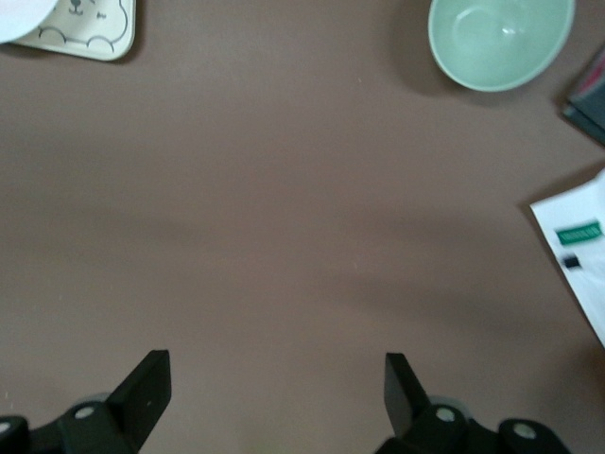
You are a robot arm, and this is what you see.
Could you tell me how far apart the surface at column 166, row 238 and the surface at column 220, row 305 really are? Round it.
approximately 0.11 m
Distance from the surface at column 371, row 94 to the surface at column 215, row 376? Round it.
approximately 0.43 m
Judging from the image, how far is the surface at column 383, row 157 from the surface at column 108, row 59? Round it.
approximately 0.33 m
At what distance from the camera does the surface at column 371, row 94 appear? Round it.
approximately 0.40 m
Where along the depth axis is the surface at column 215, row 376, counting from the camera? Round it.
approximately 0.52 m
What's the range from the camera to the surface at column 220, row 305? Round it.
approximately 0.49 m
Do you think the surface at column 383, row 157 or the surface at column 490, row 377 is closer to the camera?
the surface at column 383, row 157
